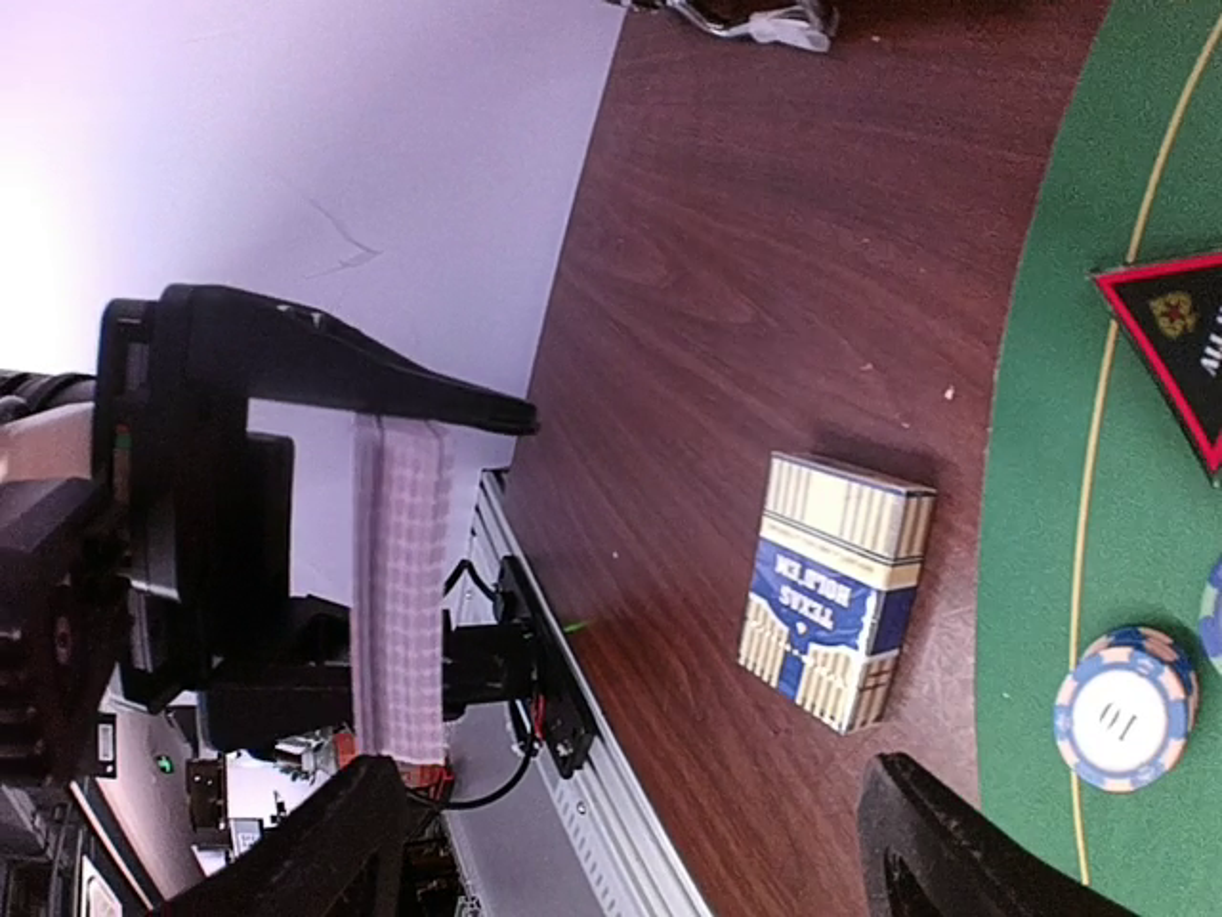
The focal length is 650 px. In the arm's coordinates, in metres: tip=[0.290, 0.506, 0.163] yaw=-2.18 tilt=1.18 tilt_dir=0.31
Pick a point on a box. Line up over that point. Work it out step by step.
Box: pixel (842, 526)
Spot straight below the gripper: (1052, 670)
Offset right in the picture ≈ -0.068 m
Offset up in the picture ≈ 0.050 m
Picture right, in the arm's axes = (cos(yaw), sin(yaw)) = (cos(-2.18), sin(-2.18)) = (-0.572, -0.820)
Picture up, in the arm's axes = (-sin(yaw), cos(yaw)) = (0.820, -0.572)
Move = offset right × picture right + offset up × picture up = -0.068 × (-0.572, -0.820) + 0.050 × (0.820, -0.572) = (0.080, 0.027) m
Target = tip + move = (0.290, 0.506) + (0.080, 0.027) = (0.370, 0.533) m
Distance to move = √(0.080² + 0.027²) = 0.084 m
Lined up before the move (within 0.02 m)? 0.084 ≥ 0.02, so no
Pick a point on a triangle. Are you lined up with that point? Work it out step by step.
Triangle: pixel (1165, 304)
Spot straight below the gripper: (1052, 670)
Offset right in the picture ≈ 0.052 m
Offset up in the picture ≈ 0.093 m
Picture right, in the arm's axes = (cos(yaw), sin(yaw)) = (cos(-2.18), sin(-2.18)) = (-0.572, -0.820)
Picture up, in the arm's axes = (-sin(yaw), cos(yaw)) = (0.820, -0.572)
Move = offset right × picture right + offset up × picture up = 0.052 × (-0.572, -0.820) + 0.093 × (0.820, -0.572) = (0.047, -0.096) m
Target = tip + move = (0.290, 0.506) + (0.047, -0.096) = (0.337, 0.410) m
Distance to move = √(0.047² + (-0.096)²) = 0.107 m
Lined up (within 0.02 m)? 0.107 ≥ 0.02, so no
